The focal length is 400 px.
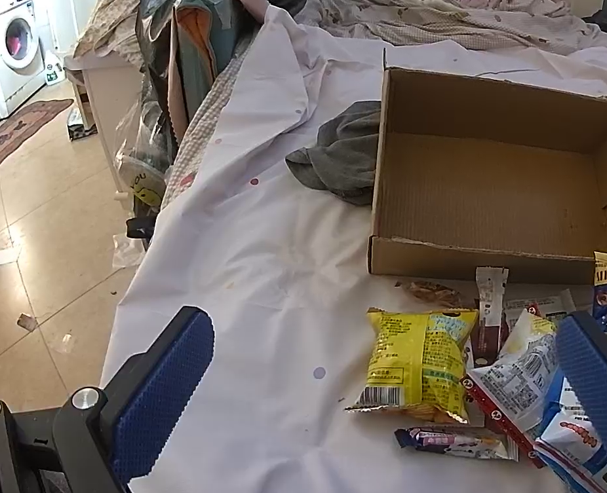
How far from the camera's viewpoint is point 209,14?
1.745ft

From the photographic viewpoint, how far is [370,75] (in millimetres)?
672

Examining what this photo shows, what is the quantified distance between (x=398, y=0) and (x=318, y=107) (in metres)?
0.800

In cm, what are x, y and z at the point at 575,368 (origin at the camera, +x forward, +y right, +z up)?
(8.7, 7.1, -3.6)

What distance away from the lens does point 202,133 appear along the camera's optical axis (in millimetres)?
568

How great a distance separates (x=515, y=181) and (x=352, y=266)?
20.9 centimetres

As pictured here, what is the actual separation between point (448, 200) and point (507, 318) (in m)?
0.149

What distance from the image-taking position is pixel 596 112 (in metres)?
0.334

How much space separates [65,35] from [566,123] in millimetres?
3299

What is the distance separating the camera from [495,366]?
0.771ft

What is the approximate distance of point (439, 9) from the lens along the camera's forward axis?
40.91 inches

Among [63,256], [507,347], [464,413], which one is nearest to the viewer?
[464,413]

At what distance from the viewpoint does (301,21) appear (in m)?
0.891

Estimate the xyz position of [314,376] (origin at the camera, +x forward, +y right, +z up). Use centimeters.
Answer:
(30.8, 0.6, -10.3)

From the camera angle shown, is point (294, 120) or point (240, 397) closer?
point (240, 397)

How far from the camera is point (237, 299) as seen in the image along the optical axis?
0.363 metres

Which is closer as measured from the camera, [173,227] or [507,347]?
[507,347]

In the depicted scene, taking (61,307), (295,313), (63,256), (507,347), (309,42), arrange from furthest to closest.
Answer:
(63,256) → (61,307) → (309,42) → (295,313) → (507,347)

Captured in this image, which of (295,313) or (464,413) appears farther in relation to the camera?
(295,313)

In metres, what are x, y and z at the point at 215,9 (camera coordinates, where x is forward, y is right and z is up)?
(0.540, -0.152, 0.357)

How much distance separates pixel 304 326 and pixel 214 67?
0.462 metres

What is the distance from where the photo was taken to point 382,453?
259 millimetres

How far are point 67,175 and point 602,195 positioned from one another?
172.6 centimetres
